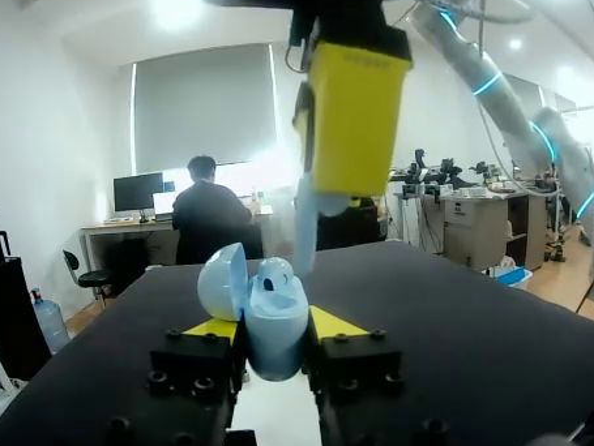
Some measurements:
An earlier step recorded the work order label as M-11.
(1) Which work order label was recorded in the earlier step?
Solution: M-11
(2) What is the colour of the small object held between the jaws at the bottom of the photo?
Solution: The held object is light blue.
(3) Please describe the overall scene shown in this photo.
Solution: A gripper holds a small open object with a rounded lid above a dark work surface, while another robotic gripper reaches in from above. In the background, a person sits at a desk with monitors in a bright room, and cluttered workbenches stand to the right.
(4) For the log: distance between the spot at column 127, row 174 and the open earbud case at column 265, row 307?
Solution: It's about 2.97 meters.
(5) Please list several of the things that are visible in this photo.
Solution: Robot grippers, a person, monitors, desks, a window blind
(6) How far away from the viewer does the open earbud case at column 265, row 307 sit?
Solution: It's roughly 0.10 meters from the lens.
